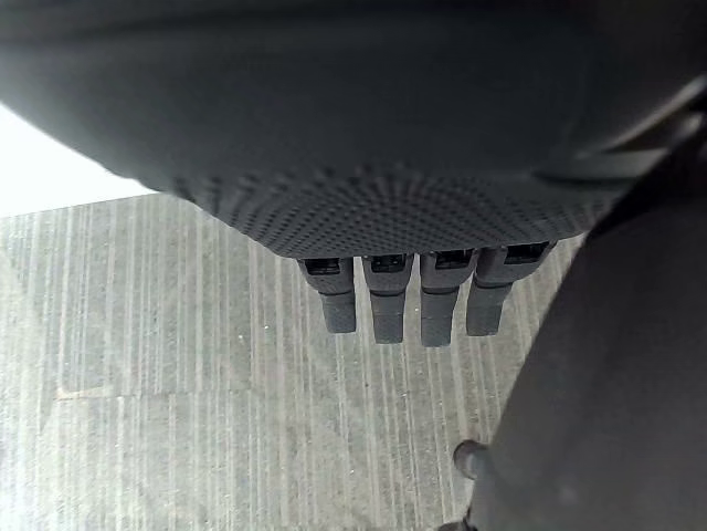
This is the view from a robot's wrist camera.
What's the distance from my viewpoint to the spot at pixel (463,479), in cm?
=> Estimated at 48.9 cm.
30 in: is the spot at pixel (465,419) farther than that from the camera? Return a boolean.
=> False
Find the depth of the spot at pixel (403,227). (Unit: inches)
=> 2.9 in from the camera.
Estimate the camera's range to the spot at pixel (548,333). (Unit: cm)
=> The spot at pixel (548,333) sits about 7.5 cm away.
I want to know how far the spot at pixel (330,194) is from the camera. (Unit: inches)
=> It's roughly 2.5 in from the lens.
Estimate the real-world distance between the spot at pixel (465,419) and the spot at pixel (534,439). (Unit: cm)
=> Just about 48.4 cm.
